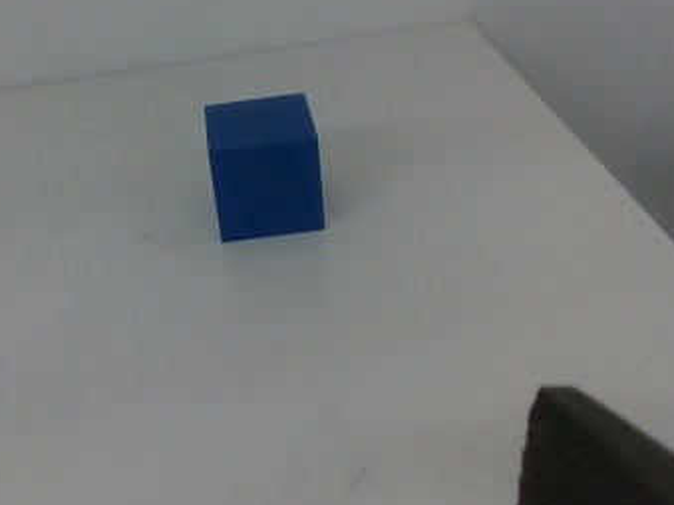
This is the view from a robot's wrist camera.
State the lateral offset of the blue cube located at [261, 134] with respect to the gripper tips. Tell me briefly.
About 1.7 cm to the right.

